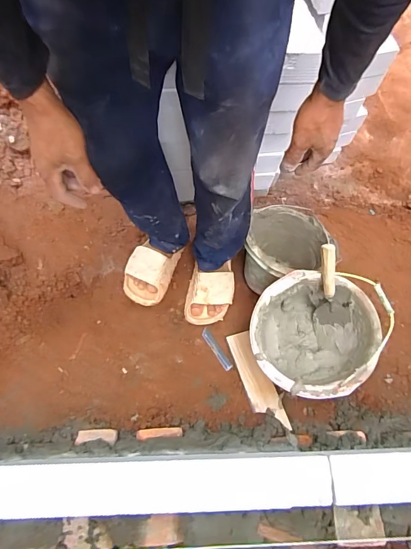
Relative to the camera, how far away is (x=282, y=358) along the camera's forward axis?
0.895 m

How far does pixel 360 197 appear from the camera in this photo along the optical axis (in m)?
1.354

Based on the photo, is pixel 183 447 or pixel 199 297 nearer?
pixel 183 447

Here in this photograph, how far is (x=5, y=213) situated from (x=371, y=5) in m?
0.969

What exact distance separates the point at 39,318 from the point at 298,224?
75.2cm

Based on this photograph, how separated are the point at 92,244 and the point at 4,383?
0.412 meters

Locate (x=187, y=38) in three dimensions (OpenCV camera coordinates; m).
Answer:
(-0.022, -0.291, 0.437)

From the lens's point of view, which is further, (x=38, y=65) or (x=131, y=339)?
(x=131, y=339)

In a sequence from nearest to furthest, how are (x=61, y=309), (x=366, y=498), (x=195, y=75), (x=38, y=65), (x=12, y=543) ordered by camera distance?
1. (x=38, y=65)
2. (x=195, y=75)
3. (x=366, y=498)
4. (x=12, y=543)
5. (x=61, y=309)

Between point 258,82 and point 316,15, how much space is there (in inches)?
19.23

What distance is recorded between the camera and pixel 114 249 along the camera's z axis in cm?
105.3

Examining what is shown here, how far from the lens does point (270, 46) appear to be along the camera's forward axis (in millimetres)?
450

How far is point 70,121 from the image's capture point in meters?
0.462

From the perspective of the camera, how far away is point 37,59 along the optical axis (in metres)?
0.422

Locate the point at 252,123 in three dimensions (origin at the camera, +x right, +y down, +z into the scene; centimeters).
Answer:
(7.2, -22.8, 53.9)

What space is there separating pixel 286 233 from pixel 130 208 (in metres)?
0.503

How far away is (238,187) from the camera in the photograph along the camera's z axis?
622mm

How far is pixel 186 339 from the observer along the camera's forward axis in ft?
3.287

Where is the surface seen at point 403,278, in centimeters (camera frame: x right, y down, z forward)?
(62.0, 1.1, 112.0)

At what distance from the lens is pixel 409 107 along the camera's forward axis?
60.79 inches

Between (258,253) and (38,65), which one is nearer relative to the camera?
(38,65)

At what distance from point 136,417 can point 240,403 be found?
0.259 metres

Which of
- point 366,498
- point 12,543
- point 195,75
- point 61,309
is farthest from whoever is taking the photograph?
point 61,309
